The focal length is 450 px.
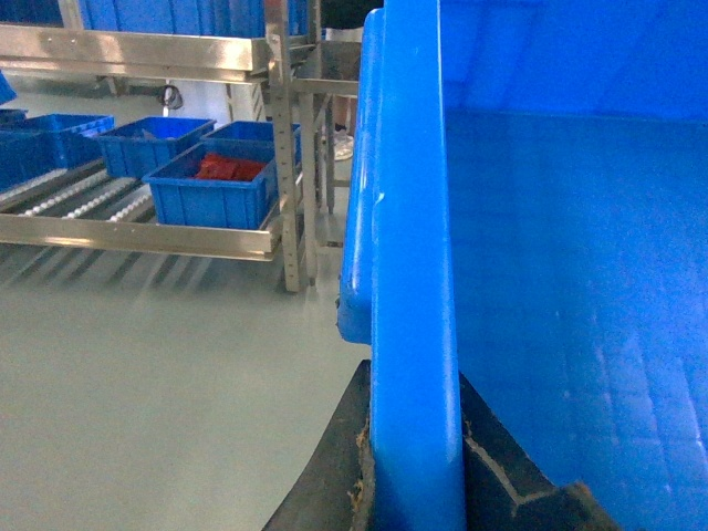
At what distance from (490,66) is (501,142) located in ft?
0.16

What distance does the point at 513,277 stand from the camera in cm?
26.0

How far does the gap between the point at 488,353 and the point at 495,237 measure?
2.93 inches

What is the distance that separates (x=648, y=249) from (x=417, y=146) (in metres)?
0.24

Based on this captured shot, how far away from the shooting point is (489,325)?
24.6cm

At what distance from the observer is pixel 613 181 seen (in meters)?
0.29

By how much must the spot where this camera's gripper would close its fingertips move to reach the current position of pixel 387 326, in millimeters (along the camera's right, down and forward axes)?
(-5, -14, -22)

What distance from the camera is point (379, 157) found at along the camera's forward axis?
0.316 ft

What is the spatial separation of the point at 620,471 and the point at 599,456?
0.01 metres

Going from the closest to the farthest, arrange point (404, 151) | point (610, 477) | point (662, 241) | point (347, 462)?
point (347, 462) → point (404, 151) → point (610, 477) → point (662, 241)

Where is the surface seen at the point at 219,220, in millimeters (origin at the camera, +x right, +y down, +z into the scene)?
(-426, -163, 1320)

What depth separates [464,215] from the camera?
0.28 m

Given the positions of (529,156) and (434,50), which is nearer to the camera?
(434,50)

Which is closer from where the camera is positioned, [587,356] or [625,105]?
[587,356]

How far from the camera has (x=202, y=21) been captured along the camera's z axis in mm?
1036

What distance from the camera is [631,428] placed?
225mm

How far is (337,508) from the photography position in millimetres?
65

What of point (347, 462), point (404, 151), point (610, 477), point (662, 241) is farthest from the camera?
point (662, 241)

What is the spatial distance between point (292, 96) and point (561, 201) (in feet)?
3.64

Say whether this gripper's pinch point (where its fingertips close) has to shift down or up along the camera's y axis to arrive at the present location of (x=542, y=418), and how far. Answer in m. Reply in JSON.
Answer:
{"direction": "down", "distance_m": 0.050}

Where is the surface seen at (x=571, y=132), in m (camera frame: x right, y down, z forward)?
(0.144, -0.100, 0.310)

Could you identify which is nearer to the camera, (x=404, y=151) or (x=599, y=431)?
(x=404, y=151)

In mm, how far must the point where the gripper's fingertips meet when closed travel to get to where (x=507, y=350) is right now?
157

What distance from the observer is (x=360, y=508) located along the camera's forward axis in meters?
0.07

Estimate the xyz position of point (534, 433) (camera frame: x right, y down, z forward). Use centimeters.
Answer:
(8.5, 7.8, 22.2)

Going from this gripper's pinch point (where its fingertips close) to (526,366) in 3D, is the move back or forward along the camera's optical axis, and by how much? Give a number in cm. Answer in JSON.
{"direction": "forward", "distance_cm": 13.7}
